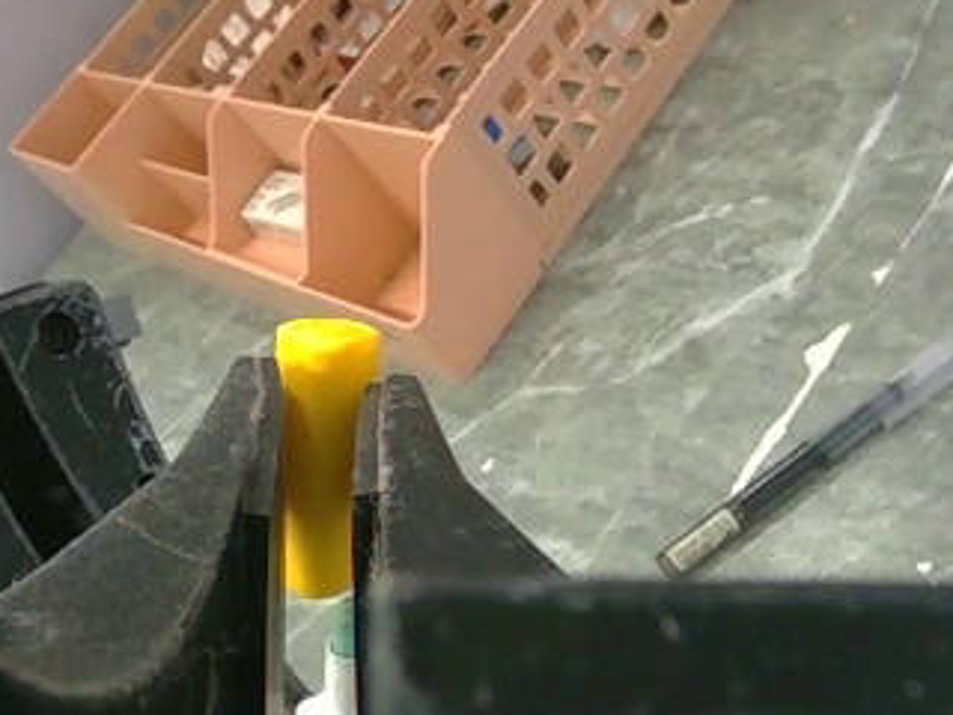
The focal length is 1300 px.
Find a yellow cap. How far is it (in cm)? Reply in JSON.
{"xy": [320, 350], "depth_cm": 14.5}
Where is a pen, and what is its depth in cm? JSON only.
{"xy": [942, 364], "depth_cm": 42.6}
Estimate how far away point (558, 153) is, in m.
0.57
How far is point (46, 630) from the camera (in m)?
0.08
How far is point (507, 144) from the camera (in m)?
0.54
